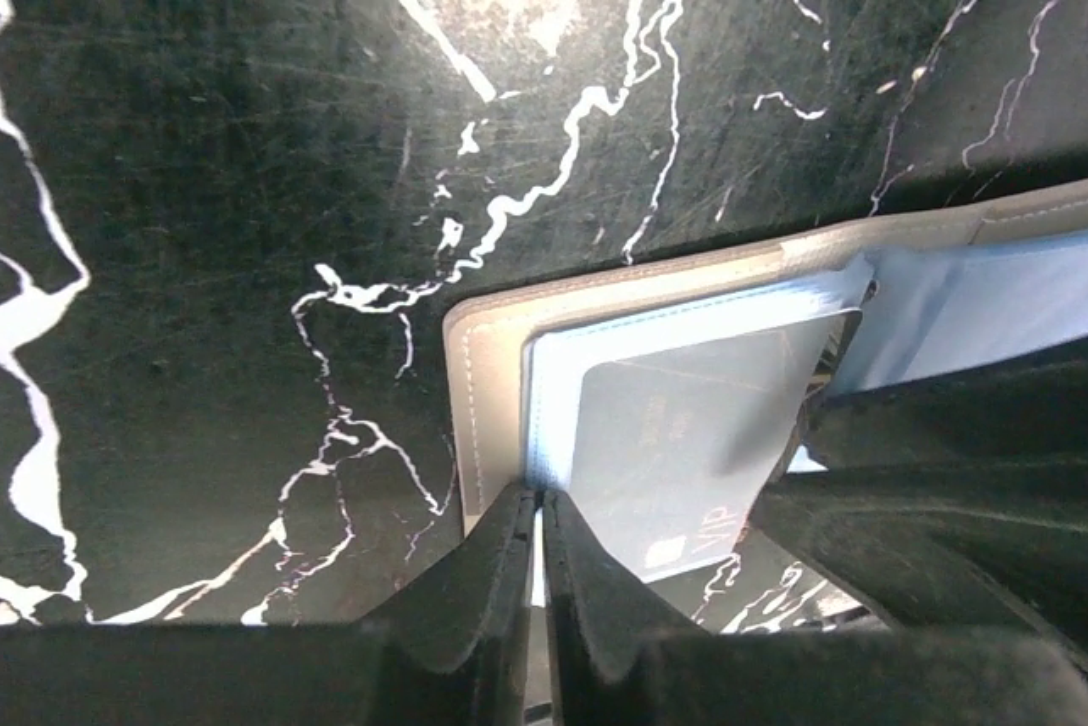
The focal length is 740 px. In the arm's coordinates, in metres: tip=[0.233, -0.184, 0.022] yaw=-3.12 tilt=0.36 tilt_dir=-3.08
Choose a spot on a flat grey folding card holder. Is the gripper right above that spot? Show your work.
Flat grey folding card holder: at (488, 382)
Where the gripper would land: (523, 475)
Offset right in the picture ≈ -0.006 m
Offset up in the picture ≈ 0.033 m
Picture right, in the arm's axes = (cos(yaw), sin(yaw)) = (cos(-3.12), sin(-3.12)) = (-1.000, -0.022)
Picture up, in the arm's axes = (-sin(yaw), cos(yaw)) = (0.022, -1.000)
Move = offset right × picture right + offset up × picture up = -0.006 × (-1.000, -0.022) + 0.033 × (0.022, -1.000) = (0.007, -0.033) m
New position = tip + move = (0.233, -0.184) + (0.007, -0.033) = (0.240, -0.217) m
Distance to move = √(0.007² + (-0.033)²) = 0.034 m
Lined up (within 0.02 m)? 0.034 ≥ 0.02, so no
